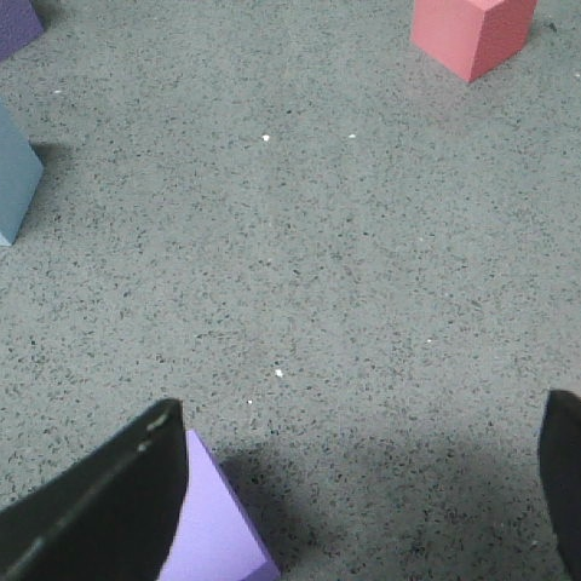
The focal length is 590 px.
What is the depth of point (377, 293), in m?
0.344
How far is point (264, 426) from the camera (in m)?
0.303
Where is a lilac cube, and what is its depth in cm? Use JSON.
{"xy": [217, 545], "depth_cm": 22.0}
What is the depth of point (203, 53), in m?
0.441
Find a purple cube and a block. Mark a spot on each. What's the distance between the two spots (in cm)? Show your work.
Purple cube: at (10, 23), depth ≈ 42.0 cm
Block: at (470, 35), depth ≈ 40.7 cm
Offset across the image ≈ 32.0 cm
Depth offset = 42.0 - 40.7 = 1.3 cm
Total distance = √(offset across the image² + depth offset²) = √(32.0² + 1.3²) = 32.0 cm
